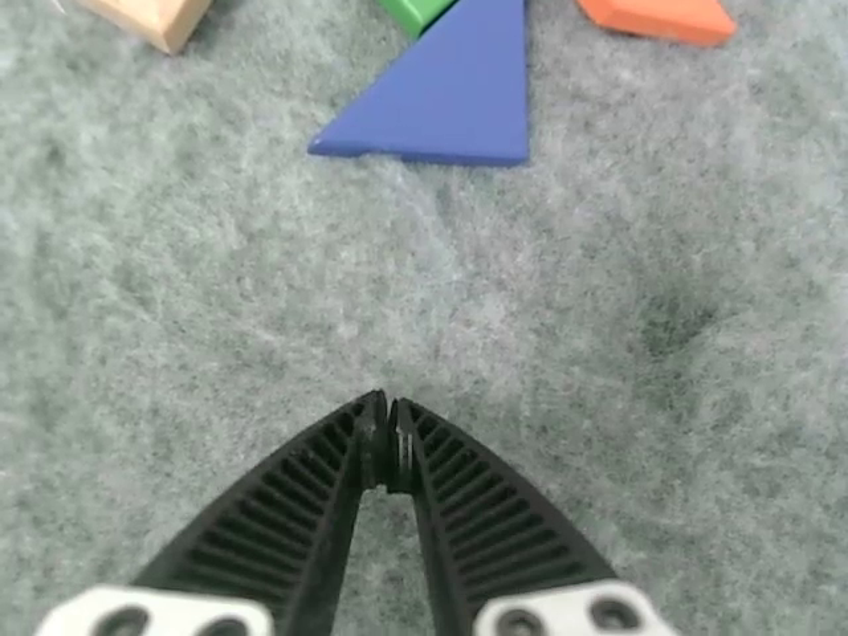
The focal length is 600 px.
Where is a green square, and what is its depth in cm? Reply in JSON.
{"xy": [419, 20], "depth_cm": 12.9}
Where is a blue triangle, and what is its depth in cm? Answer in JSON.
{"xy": [448, 105], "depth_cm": 13.1}
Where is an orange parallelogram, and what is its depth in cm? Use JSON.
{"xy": [702, 23], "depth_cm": 14.4}
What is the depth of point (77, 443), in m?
0.122
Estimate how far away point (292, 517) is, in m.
0.093
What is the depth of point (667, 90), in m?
0.151
